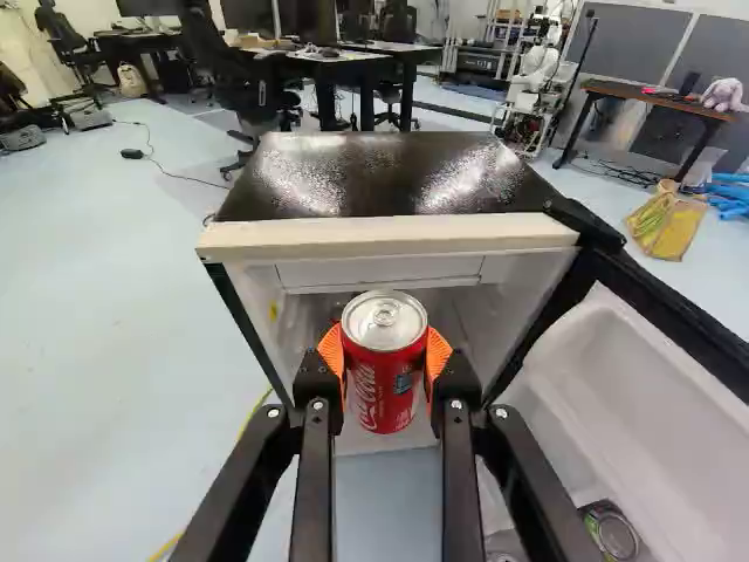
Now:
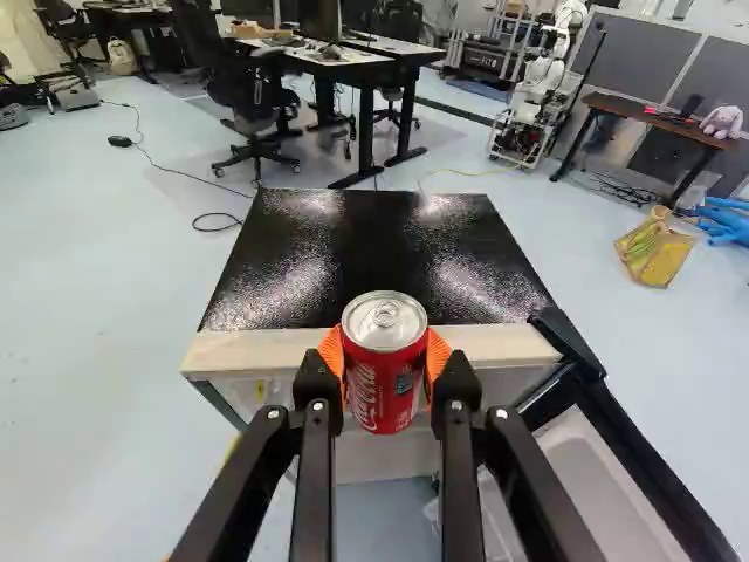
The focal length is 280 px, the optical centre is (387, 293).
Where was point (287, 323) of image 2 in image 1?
[299, 217]
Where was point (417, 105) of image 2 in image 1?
[415, 109]
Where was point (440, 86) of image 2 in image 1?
[437, 90]
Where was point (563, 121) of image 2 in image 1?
[561, 109]
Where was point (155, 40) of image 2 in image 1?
[162, 64]
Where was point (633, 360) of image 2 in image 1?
hidden
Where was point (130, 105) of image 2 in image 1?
[141, 123]
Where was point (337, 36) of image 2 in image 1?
[335, 41]
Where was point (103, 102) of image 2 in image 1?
[115, 121]
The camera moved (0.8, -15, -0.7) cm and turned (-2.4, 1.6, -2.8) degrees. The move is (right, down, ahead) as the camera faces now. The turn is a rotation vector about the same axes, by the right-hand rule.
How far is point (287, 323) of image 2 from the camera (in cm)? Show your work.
In image 1: (299, 217)
Lens distortion: small
With the camera's turn undone = (299, 217) rotated by (2.4, -1.6, 2.8) degrees = (293, 199)
Disparity in y = 199 − 323 = -124 px
Pixels from centre = 199 − 293 = -94 px
Depth = (focal length × move down − pixels from centre × move ahead) ÷ disparity = (280 × (-15) − (-94) × (-0.7)) ÷ (-124) = (-4200 − 65.8) ÷ (-124) = -4265.8 ÷ (-124) = 34.4 cm
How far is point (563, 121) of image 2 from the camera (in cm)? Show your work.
In image 1: (561, 109)
Lens distortion: small
With the camera's turn undone = (561, 109) rotated by (2.4, -1.6, 2.8) degrees = (564, 104)
Disparity in y = 104 − 121 = -17 px
Pixels from centre = 104 − 293 = -189 px
Depth = (focal length × move down − pixels from centre × move ahead) ÷ disparity = (280 × (-15) − (-189) × (-0.7)) ÷ (-17) = (-4200 − 132.3) ÷ (-17) = -4332.3 ÷ (-17) = 254.8 cm
